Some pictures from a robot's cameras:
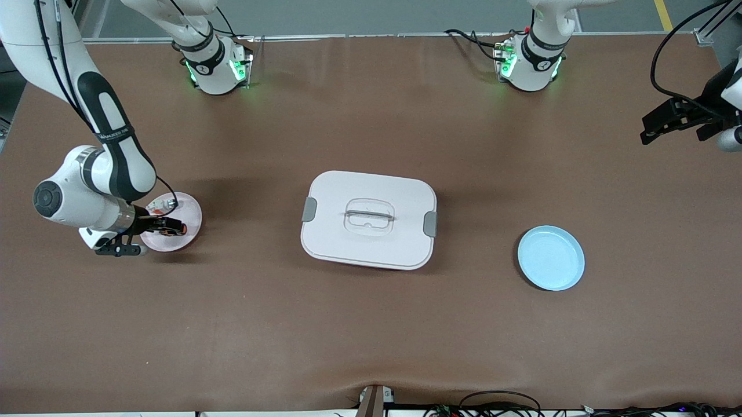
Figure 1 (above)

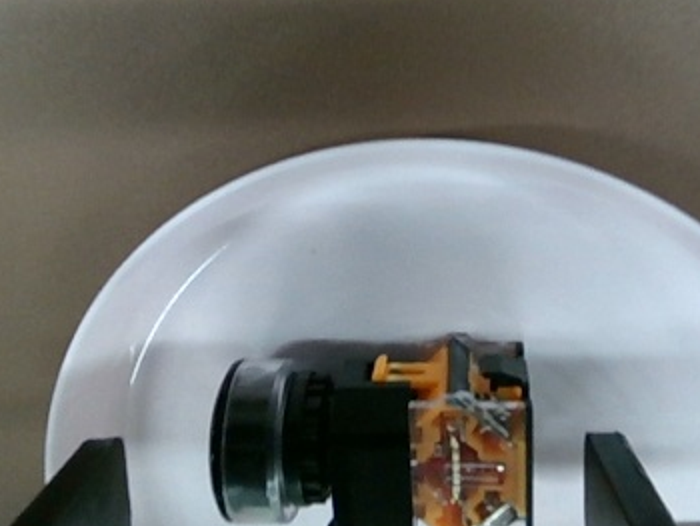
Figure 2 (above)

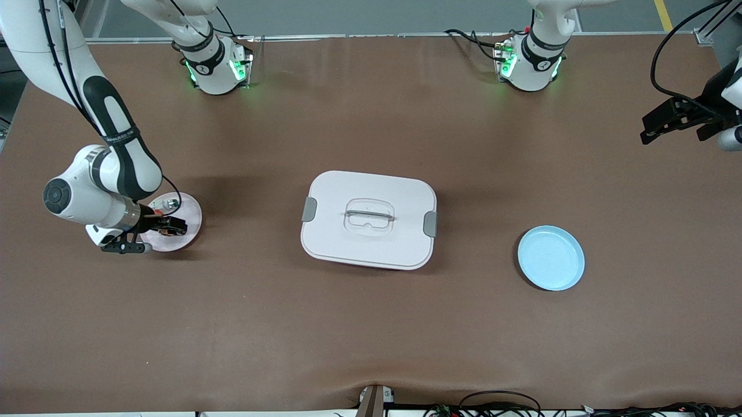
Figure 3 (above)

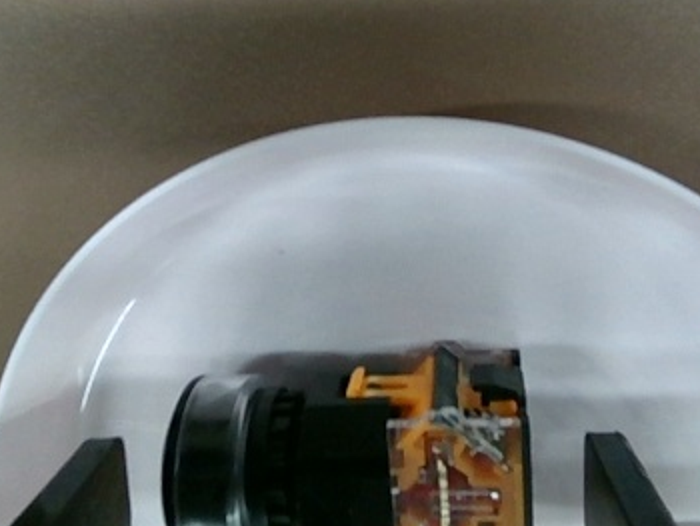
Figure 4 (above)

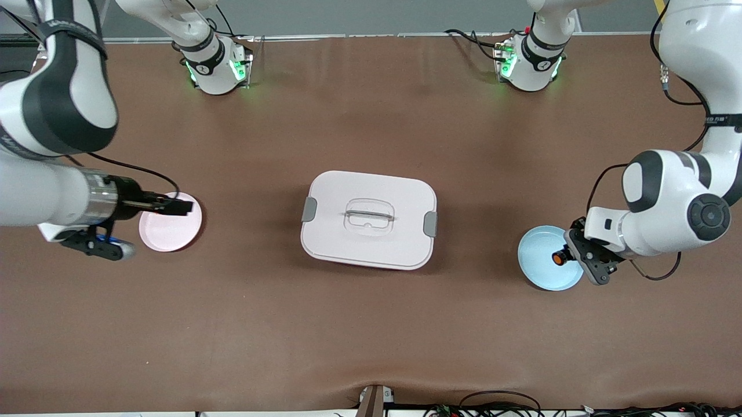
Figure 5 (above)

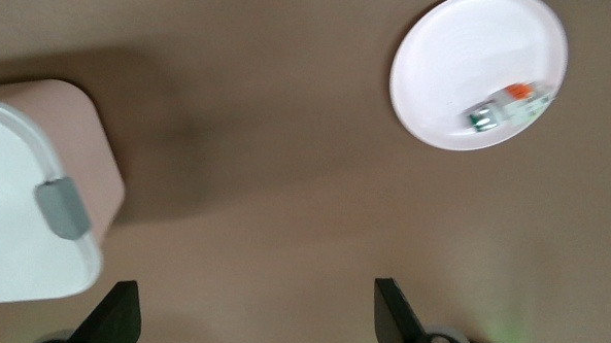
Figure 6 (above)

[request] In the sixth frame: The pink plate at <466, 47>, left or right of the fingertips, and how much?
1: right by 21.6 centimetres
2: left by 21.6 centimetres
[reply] 1
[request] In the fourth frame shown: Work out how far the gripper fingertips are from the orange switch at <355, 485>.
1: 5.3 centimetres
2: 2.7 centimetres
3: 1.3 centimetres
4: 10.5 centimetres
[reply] 2
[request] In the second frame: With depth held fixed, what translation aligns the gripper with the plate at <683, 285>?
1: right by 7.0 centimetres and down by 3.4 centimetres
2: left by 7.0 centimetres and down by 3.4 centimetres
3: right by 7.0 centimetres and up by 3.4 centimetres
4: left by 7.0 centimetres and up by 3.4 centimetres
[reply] 3
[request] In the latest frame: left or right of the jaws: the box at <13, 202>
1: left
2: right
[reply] 1
